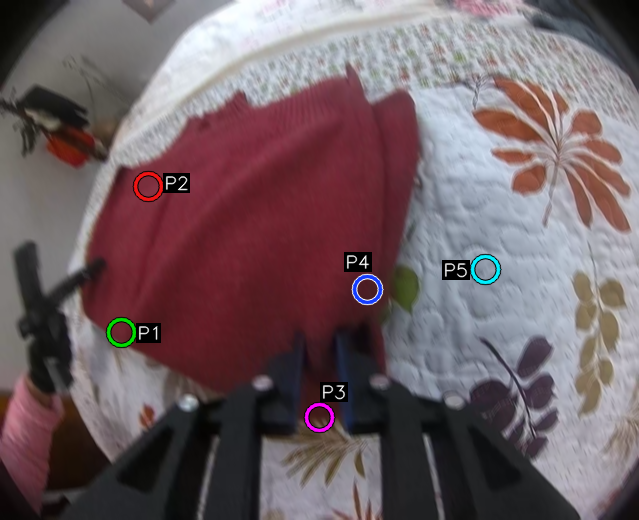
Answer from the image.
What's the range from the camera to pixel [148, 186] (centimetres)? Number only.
27.1
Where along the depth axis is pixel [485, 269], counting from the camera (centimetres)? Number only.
12.2
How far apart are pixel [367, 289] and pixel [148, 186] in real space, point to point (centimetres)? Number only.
33.2
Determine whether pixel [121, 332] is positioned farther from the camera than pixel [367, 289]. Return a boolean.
True
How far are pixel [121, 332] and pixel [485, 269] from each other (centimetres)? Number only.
32.7
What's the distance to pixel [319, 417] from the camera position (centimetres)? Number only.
13.4
